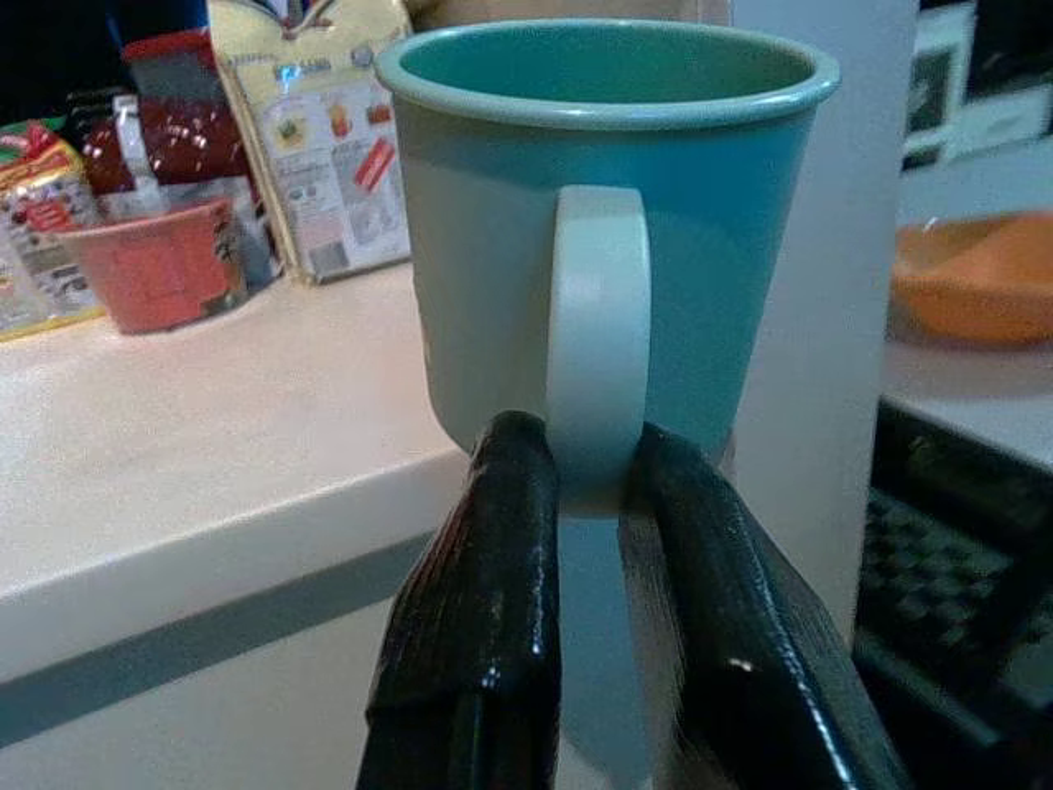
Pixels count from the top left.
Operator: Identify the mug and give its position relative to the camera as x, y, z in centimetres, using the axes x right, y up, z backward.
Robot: (1.0, 3.4, -9.9)
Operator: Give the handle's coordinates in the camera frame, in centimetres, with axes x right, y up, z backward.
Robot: (0.9, 1.8, -8.8)
